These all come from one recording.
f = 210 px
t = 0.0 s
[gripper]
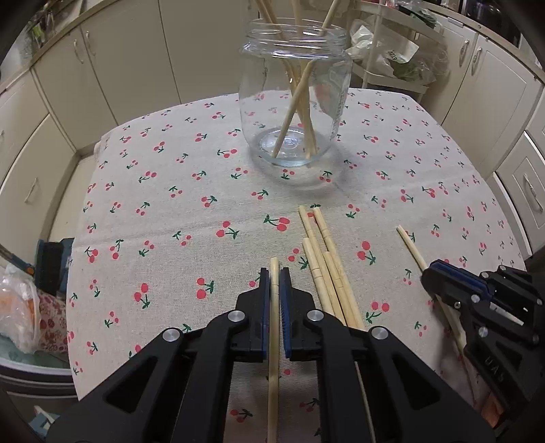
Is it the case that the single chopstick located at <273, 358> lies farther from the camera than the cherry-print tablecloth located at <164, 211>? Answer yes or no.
No

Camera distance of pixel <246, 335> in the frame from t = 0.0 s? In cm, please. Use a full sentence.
Pixel <246, 335> in the frame from t = 0.0 s is at a depth of 7 cm.

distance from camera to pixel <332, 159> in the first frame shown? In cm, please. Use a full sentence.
The distance from the camera to pixel <332, 159> in the first frame shown is 19 cm.

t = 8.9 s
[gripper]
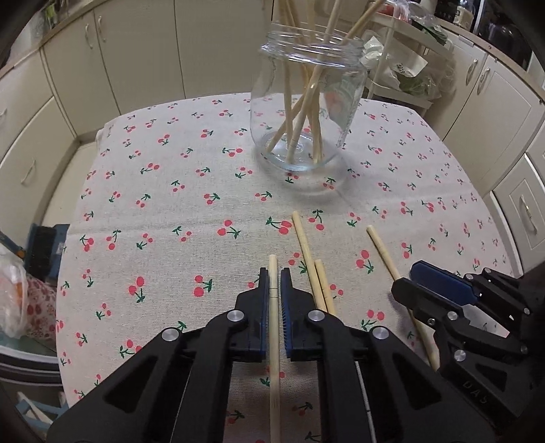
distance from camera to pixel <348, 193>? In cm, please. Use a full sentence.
The estimated depth of pixel <348, 193> from the camera is 17 cm.

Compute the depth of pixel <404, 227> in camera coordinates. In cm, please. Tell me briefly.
Along the camera's viewing axis, pixel <404, 227> is 16 cm out.

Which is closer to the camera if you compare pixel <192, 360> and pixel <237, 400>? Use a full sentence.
Of pixel <192, 360> and pixel <237, 400>, the one in front from the camera's view is pixel <192, 360>.

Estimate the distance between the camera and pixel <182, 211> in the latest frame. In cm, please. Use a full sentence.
The distance between the camera and pixel <182, 211> in the latest frame comes out to 15 cm.

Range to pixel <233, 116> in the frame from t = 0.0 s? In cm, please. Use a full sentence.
The depth of pixel <233, 116> in the frame from t = 0.0 s is 22 cm.

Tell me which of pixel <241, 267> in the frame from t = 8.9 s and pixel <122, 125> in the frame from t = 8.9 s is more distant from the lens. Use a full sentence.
Between pixel <241, 267> in the frame from t = 8.9 s and pixel <122, 125> in the frame from t = 8.9 s, the one lying at greater depth is pixel <122, 125> in the frame from t = 8.9 s.

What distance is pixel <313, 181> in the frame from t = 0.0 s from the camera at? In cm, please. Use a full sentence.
The picture puts pixel <313, 181> in the frame from t = 0.0 s at a depth of 17 cm.

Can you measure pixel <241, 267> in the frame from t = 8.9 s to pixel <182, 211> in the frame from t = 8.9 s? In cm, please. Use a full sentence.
As the crow flies, pixel <241, 267> in the frame from t = 8.9 s to pixel <182, 211> in the frame from t = 8.9 s is 6 cm.

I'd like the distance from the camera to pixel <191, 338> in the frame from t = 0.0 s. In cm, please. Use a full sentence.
The distance between the lens and pixel <191, 338> in the frame from t = 0.0 s is 7 cm.

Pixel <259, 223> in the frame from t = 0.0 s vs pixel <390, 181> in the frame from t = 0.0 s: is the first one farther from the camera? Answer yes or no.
No

